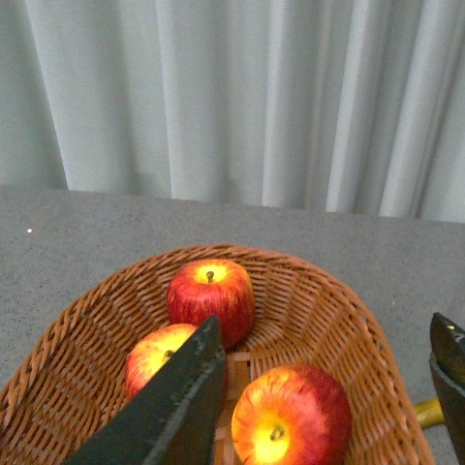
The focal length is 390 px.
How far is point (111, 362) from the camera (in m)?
0.300
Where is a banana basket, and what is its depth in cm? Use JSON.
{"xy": [64, 392], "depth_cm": 25.4}
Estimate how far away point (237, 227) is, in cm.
54.7
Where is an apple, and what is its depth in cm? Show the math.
Position in the image: (293, 414)
Edge pixels: (232, 414), (351, 414)
Size in the image = 351 - 232 = 119 px
Physical size ≈ 6.9 cm
Depth = focal length × physical size / size in the image = 390 × 6.9 / 119 = 22.6 cm
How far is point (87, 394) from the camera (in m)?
0.271
